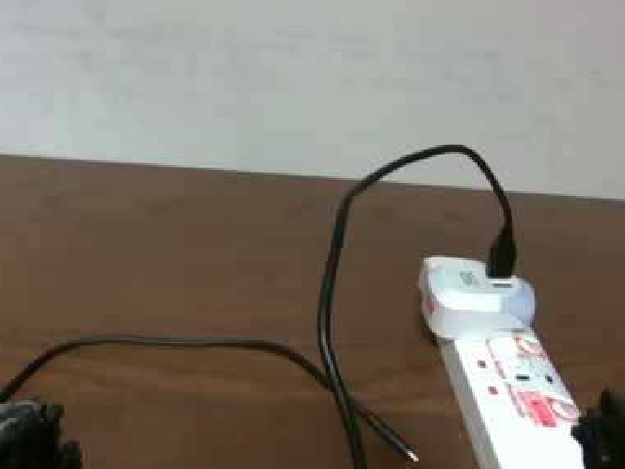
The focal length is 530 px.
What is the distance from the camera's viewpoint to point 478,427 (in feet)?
0.942

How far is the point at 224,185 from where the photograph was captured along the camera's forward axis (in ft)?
1.837

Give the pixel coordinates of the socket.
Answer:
(519,404)

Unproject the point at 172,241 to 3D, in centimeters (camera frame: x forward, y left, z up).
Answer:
(45.7, 12.1, -0.6)

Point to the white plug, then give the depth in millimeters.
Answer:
(472, 296), 332 millimeters

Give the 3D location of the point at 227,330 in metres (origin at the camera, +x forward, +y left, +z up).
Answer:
(0.362, 0.059, -0.066)

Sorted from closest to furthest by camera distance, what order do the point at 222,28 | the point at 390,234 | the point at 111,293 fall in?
the point at 111,293, the point at 390,234, the point at 222,28

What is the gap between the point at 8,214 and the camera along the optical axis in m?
0.473

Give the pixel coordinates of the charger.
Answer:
(328, 288)

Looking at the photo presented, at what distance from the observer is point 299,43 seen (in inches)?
21.24

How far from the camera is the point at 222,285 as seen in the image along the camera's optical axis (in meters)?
0.408

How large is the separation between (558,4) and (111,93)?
18.36 inches

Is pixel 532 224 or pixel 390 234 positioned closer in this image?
pixel 390 234

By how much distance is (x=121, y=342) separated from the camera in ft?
1.130

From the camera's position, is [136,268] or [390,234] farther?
[390,234]

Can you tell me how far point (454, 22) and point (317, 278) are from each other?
1.003ft

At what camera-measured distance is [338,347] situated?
0.356 meters

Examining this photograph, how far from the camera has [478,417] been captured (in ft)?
0.946

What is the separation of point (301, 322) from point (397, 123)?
295 mm

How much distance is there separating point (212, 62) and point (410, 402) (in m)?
0.394
